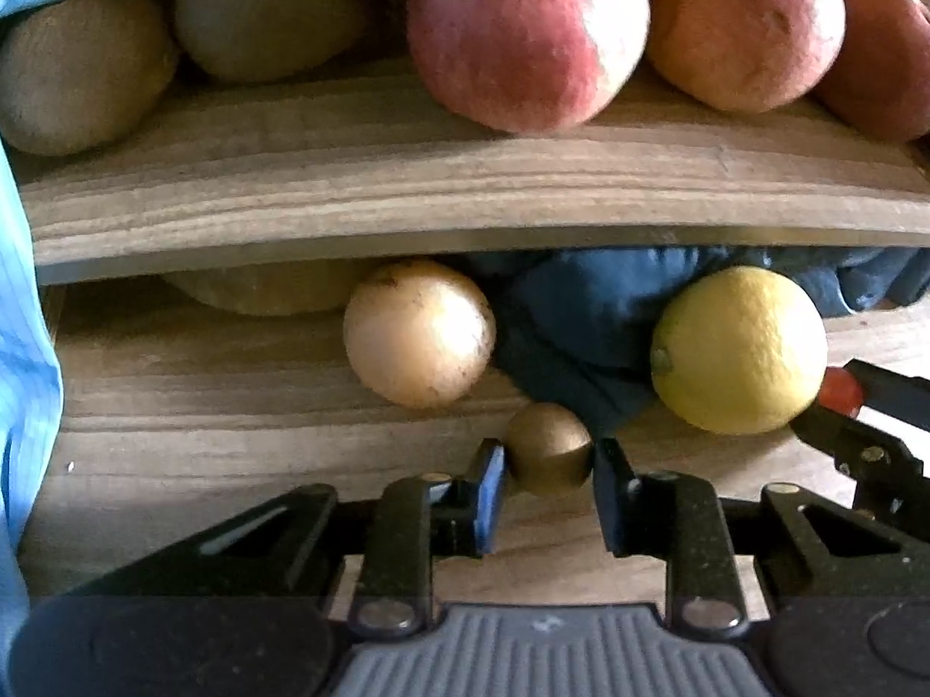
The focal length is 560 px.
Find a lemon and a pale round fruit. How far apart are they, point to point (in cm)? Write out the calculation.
Lemon: at (738, 348), depth ≈ 15.4 cm
Pale round fruit: at (418, 331), depth ≈ 15.2 cm
Offset in the image plane ≈ 9.2 cm
Depth offset = 15.4 - 15.2 = 0.2 cm
Straight-line distance = √(offset in the image plane² + depth offset²) = √(9.2² + 0.2²) = 9.2 cm
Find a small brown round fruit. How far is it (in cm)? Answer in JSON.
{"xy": [547, 458], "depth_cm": 13.6}
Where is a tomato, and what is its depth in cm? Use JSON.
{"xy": [840, 390], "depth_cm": 18.5}
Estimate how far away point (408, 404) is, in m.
0.162
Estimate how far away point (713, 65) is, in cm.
14.1
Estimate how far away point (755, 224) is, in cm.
15.1
